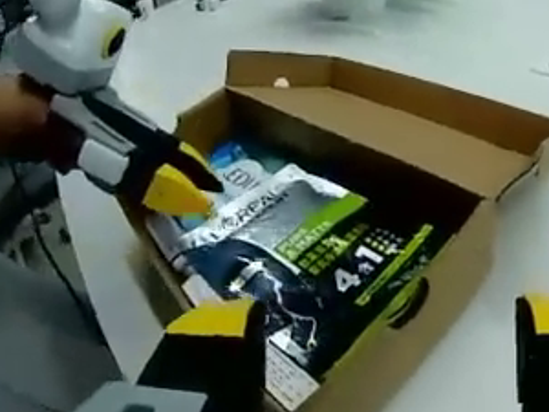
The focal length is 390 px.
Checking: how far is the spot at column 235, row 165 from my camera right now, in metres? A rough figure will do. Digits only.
0.38
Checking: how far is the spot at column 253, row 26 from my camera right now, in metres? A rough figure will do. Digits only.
0.84
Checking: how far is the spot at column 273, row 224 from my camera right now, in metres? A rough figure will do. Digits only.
0.26
